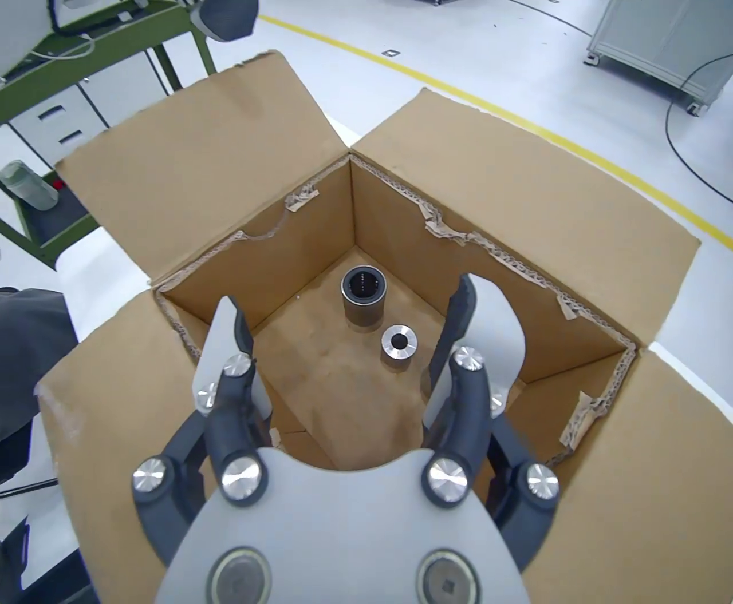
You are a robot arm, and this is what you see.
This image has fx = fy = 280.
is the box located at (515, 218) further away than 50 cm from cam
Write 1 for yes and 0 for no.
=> 0
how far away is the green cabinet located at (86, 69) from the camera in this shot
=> The distance between the lens and the green cabinet located at (86, 69) is 47.5 cm.
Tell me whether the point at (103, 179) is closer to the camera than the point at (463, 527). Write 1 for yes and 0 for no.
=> 0
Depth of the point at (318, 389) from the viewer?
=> In this image, the depth of the point at (318, 389) is roughly 32.0 cm.
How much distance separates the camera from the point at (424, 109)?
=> The point at (424, 109) has a depth from the camera of 29.0 cm.
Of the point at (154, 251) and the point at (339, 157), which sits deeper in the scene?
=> Between the point at (154, 251) and the point at (339, 157), the more distant from the lens is the point at (339, 157).
